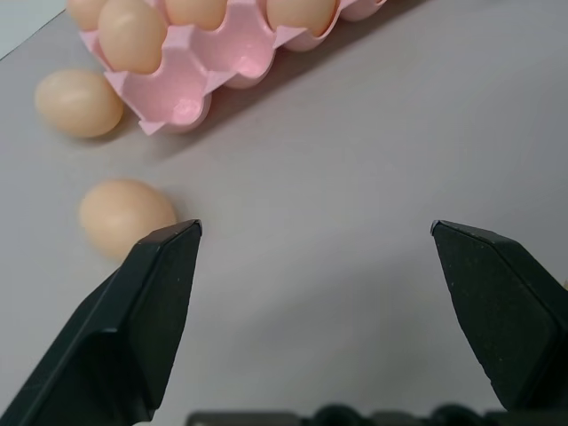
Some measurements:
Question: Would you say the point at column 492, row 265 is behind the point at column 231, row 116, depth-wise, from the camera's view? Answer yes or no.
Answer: no

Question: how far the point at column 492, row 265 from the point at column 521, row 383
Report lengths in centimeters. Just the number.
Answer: 2.3

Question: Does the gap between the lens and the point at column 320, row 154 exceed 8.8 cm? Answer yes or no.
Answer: yes

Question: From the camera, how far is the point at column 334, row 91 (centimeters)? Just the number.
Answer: 20.6

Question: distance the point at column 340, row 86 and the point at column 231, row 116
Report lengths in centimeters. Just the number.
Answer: 6.7

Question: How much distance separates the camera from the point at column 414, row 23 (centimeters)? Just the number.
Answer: 22.1

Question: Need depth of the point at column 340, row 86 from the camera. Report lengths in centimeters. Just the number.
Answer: 20.7

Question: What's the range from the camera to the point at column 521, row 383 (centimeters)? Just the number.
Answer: 6.7

